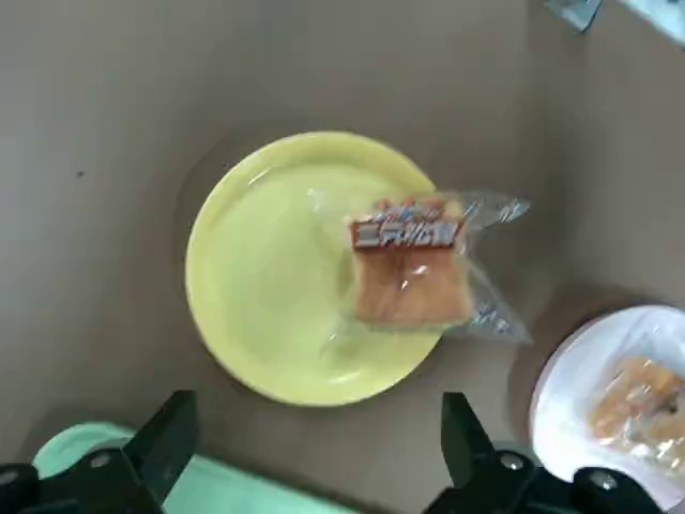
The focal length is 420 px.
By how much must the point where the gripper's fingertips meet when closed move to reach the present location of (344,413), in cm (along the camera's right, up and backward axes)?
(0.8, -6.3, -15.7)

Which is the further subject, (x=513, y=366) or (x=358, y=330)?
(x=513, y=366)

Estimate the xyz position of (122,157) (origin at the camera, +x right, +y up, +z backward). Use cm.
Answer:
(-14.5, 6.8, -26.9)

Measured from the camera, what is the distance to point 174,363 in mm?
289

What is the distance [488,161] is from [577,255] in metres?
0.107

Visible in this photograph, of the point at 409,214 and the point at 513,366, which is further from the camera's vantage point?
the point at 513,366

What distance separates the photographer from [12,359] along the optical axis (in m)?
0.271

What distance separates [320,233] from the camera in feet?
0.957

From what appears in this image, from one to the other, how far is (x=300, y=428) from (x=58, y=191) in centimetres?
23.2

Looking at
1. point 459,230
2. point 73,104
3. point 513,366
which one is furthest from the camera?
point 513,366

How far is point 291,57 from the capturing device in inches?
10.98

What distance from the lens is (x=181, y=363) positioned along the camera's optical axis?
290mm

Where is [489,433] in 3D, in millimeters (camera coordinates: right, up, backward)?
(117, -138, -334)

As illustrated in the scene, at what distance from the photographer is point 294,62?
0.280 m

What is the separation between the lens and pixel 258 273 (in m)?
0.287

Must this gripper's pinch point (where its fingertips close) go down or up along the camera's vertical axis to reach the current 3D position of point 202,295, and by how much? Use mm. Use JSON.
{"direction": "up", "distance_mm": 30}

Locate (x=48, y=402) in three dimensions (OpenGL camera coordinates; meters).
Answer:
(-0.199, -0.094, -0.277)

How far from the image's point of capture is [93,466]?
0.094 meters

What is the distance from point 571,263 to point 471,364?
0.372 feet

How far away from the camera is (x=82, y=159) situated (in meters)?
0.265

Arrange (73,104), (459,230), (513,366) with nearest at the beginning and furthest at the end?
(459,230) → (73,104) → (513,366)

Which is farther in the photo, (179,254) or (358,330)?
(358,330)

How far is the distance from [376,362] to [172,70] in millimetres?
242

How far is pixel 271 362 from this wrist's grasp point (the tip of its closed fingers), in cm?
14.1

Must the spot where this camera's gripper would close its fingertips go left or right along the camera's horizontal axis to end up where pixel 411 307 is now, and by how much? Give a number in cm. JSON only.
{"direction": "right", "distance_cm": 4.8}

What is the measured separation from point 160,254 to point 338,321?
13.1 centimetres

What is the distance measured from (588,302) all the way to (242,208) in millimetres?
281
